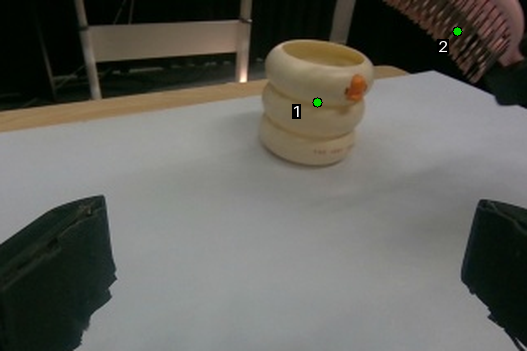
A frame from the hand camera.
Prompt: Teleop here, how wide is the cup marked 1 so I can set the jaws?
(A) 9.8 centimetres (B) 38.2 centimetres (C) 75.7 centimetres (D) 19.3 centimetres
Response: A

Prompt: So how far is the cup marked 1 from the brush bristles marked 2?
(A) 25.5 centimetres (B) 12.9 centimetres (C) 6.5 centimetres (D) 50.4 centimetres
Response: B

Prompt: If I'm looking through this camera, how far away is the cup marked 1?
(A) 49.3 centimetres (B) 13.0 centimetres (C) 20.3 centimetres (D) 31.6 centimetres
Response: D

